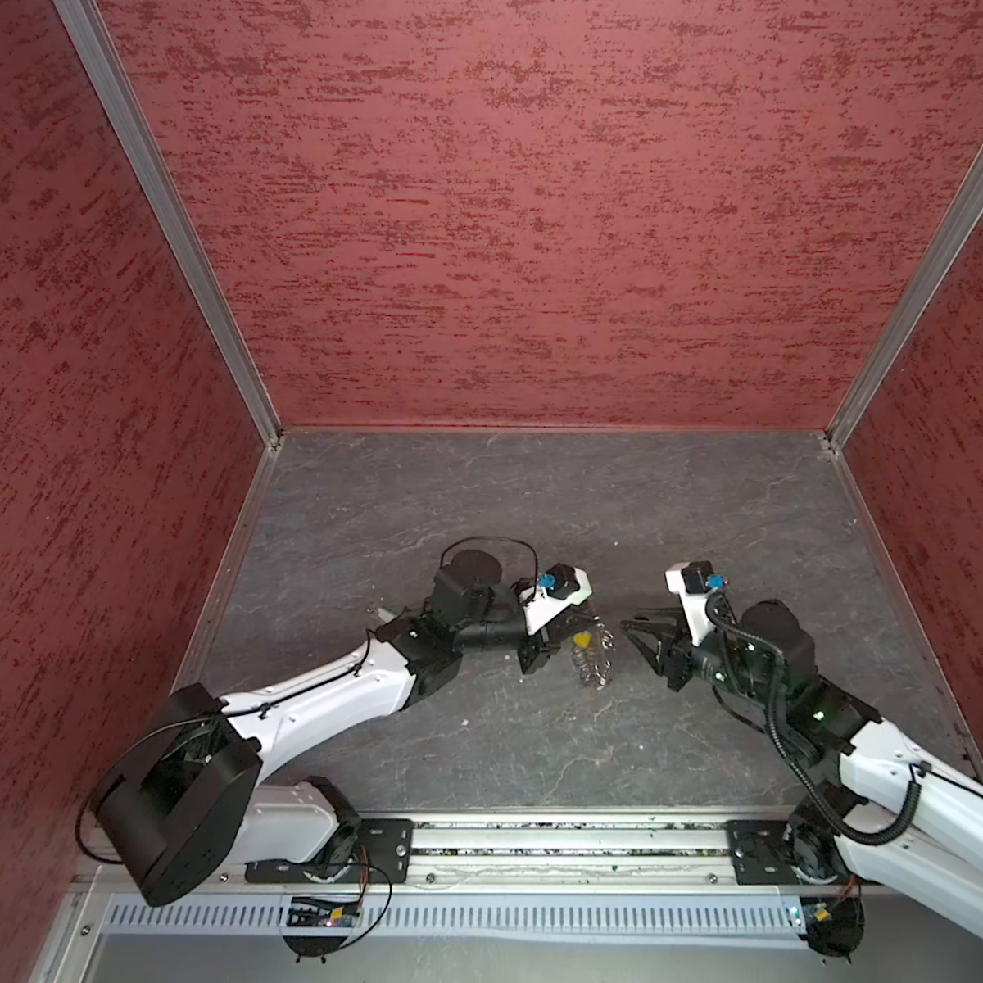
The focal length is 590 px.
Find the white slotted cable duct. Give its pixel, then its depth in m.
(232, 921), 0.711 m
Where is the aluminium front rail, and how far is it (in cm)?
(690, 855), 76.4 cm
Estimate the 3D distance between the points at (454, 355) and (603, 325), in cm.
28.4
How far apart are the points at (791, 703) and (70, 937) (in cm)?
87.2
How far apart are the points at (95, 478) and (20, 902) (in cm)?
48.7
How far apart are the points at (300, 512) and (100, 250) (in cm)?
50.5
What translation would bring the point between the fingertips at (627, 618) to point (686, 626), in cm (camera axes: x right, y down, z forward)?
5.3, -1.1, -8.7
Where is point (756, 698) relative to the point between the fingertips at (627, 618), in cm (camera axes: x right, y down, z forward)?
11.9, 5.8, -12.8
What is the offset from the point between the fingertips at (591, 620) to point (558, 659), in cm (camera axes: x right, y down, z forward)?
-3.6, 9.5, 15.6
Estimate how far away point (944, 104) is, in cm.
80.8
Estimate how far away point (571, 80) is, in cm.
77.5
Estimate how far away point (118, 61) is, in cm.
76.6
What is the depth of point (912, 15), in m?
0.731
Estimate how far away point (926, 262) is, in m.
0.964
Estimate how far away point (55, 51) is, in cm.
71.2
